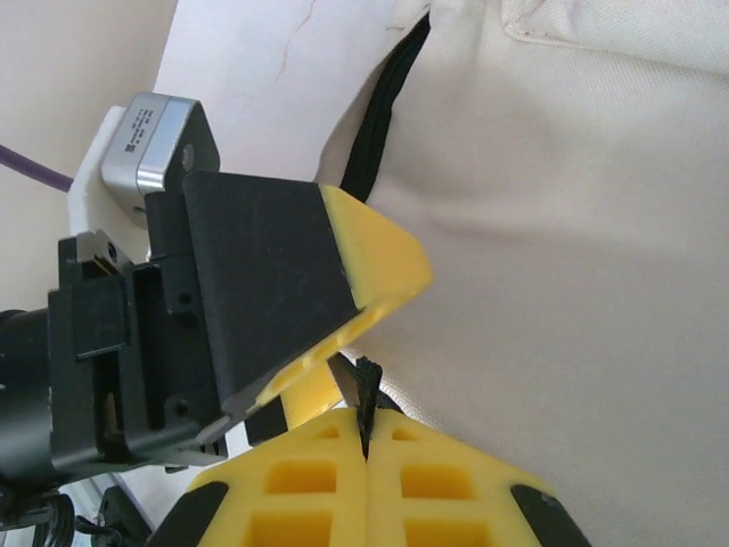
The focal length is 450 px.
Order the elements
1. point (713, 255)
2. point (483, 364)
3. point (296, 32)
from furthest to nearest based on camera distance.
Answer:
point (296, 32) > point (483, 364) > point (713, 255)

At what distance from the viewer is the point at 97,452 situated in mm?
97

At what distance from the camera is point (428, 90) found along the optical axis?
0.262m

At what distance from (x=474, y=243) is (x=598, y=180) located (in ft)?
0.214

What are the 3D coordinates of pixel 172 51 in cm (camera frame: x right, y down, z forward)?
(-18.4, -21.5, 43.1)

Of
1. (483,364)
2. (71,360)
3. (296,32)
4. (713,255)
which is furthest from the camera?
(296,32)

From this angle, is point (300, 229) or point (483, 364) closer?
point (300, 229)

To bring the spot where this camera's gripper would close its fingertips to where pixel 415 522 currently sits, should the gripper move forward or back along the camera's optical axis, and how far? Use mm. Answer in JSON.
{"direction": "back", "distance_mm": 36}

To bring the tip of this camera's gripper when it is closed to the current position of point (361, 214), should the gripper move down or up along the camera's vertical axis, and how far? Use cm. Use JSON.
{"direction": "up", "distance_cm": 5.0}

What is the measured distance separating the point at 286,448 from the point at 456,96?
22.8cm

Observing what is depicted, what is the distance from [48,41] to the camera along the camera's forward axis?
43.2cm

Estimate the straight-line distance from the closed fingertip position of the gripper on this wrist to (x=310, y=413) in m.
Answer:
0.092

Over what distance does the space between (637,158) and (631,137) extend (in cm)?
1.0

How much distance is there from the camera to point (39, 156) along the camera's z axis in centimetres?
46.2

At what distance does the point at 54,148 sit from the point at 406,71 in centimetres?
40.5

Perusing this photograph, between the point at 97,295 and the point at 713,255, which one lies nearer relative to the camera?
the point at 97,295

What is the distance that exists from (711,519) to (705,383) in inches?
2.05

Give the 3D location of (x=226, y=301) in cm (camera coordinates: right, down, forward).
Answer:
(-3.2, 0.6, 10.4)

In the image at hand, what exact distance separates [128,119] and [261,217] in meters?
0.093

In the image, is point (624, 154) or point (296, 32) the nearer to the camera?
point (624, 154)

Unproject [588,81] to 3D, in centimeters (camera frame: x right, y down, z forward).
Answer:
(10.7, -9.1, 21.0)

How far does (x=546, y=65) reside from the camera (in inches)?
8.76

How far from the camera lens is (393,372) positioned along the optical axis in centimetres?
26.1

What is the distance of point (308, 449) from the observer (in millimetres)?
74

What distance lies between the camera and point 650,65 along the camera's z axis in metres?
0.196

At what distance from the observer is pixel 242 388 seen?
0.318 ft

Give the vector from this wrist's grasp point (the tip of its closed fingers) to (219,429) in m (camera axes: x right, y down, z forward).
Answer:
(-0.036, 0.004, 0.015)
